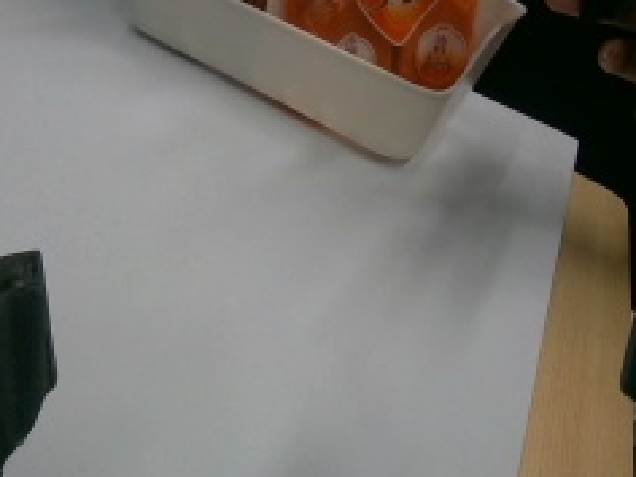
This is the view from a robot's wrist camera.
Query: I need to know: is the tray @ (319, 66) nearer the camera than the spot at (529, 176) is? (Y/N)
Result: Y
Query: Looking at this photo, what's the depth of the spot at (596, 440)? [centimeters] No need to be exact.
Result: 26
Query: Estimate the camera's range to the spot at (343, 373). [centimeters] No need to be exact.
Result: 22
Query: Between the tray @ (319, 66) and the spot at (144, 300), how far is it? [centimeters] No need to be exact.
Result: 19
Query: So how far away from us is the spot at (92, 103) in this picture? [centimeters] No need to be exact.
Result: 30
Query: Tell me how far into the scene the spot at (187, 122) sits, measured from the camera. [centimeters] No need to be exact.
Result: 32
